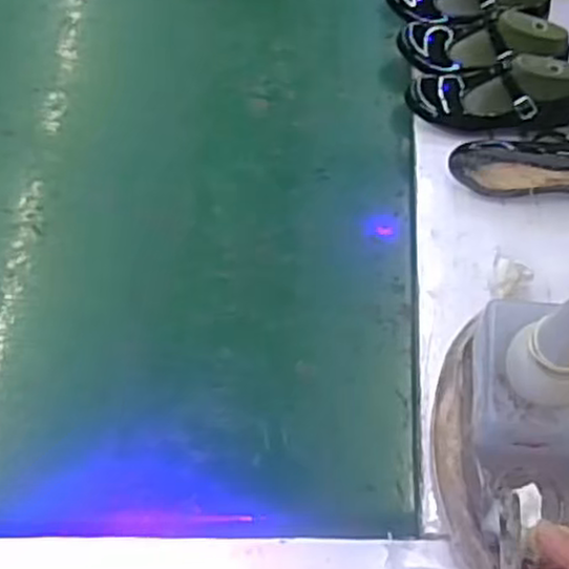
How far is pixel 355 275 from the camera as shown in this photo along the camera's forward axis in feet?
2.835

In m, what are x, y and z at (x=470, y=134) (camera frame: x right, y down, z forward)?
(0.218, -0.175, 0.878)

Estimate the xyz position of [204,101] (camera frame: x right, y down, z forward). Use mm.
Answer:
(-102, -237, 1010)

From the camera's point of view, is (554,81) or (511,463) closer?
(511,463)

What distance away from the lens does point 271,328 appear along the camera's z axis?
843 millimetres

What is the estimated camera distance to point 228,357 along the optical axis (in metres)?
0.833

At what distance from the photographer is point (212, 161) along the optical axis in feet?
3.166

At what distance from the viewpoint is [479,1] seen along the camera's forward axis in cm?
90.7

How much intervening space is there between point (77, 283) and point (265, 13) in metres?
0.455

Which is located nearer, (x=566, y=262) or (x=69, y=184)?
(x=566, y=262)

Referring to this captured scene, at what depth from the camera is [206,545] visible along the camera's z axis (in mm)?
696

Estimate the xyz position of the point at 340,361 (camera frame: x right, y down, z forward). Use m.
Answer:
(0.061, 0.082, 0.819)

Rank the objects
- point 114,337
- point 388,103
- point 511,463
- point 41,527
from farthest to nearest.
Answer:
point 388,103, point 114,337, point 41,527, point 511,463

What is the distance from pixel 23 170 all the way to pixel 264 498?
508mm

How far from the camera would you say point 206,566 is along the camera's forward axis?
68.8 centimetres

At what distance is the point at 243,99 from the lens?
999mm

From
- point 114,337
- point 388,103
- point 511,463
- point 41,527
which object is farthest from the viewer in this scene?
point 388,103

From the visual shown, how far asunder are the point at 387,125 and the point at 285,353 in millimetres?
328

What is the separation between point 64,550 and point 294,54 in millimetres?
657

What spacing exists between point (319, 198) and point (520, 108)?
255mm

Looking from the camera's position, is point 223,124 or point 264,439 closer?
point 264,439

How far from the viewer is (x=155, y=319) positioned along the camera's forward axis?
86.7 cm

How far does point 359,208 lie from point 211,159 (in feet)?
0.650
